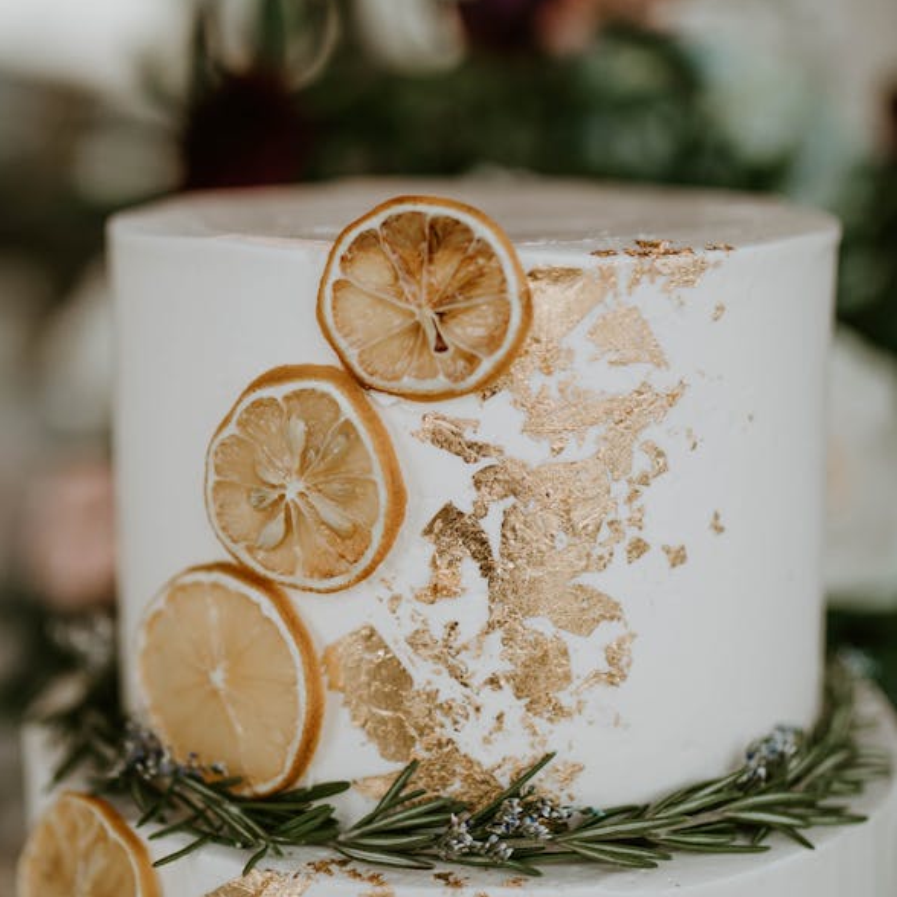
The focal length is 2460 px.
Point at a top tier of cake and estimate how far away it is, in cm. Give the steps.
Pixel: (522, 482)
Edge pixels: (121, 339), (819, 586)
Size in pixels = √((819 − 121)² + (586 − 339)²) = 740 px
Physical size ≈ 15.6 cm
Distance = focal length × physical size ÷ size in pixels = 2460 × 15.6 ÷ 740 = 51.9 cm
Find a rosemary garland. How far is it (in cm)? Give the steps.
Pixel: (440, 824)
Edge pixels: (61, 775), (858, 816)
Size in pixels = √((858 − 61)² + (816 − 775)²) = 798 px
Physical size ≈ 17.0 cm
Distance = focal length × physical size ÷ size in pixels = 2460 × 17.0 ÷ 798 = 52.4 cm
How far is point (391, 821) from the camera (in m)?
0.514
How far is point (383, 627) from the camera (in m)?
0.514
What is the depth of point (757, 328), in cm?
52.0
